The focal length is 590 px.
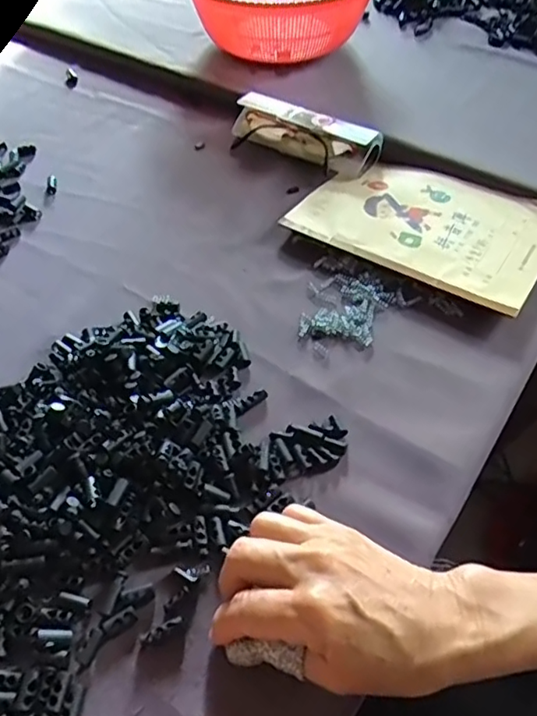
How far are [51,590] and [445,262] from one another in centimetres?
37.3

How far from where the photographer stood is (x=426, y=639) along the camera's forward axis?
0.266m

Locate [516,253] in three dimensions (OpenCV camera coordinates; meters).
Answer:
(0.203, -0.086, 0.485)

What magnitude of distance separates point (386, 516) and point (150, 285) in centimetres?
26.7

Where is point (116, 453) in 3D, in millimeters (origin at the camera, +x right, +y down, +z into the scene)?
(-95, 59, 362)

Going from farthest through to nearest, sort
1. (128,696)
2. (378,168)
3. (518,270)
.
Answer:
(378,168) → (518,270) → (128,696)

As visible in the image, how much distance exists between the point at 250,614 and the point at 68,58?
73.7 centimetres

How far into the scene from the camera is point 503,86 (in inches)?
26.36

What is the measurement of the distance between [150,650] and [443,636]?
0.153m

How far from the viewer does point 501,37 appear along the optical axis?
0.732 metres

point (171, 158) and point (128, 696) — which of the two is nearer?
point (128, 696)

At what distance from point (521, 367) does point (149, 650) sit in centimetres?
30.6

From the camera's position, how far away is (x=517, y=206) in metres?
0.521

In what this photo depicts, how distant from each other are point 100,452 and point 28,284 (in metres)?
0.204

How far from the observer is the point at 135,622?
32.2 cm

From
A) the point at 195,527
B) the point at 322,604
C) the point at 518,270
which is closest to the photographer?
the point at 322,604

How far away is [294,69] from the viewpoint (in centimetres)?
68.4

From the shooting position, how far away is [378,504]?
0.367 metres

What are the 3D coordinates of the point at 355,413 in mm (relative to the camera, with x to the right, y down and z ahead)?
(60, 38, 405)

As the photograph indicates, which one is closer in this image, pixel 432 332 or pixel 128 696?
pixel 128 696

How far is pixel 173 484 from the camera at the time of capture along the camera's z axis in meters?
0.359

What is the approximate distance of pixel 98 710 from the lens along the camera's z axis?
0.977ft
